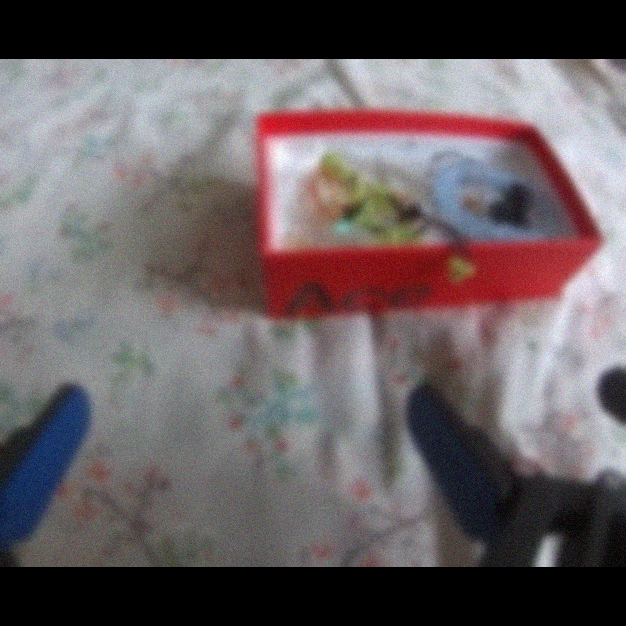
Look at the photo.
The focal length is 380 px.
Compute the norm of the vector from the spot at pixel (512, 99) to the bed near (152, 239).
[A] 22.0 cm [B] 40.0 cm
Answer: [B] 40.0 cm
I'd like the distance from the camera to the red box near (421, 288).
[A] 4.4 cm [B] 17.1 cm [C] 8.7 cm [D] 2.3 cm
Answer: [B] 17.1 cm
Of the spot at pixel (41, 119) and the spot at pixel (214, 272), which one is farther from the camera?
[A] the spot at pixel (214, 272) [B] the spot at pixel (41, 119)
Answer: [B] the spot at pixel (41, 119)
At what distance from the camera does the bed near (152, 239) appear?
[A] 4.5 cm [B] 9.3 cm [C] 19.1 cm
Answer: [C] 19.1 cm
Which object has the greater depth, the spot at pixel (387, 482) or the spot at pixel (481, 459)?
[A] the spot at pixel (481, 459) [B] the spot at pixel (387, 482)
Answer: [B] the spot at pixel (387, 482)
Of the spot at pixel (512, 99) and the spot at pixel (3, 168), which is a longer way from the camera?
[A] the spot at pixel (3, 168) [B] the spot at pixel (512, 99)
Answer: [B] the spot at pixel (512, 99)
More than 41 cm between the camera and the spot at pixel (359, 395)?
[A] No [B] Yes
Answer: [A] No
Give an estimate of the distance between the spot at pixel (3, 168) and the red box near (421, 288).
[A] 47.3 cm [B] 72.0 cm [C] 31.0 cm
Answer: [C] 31.0 cm
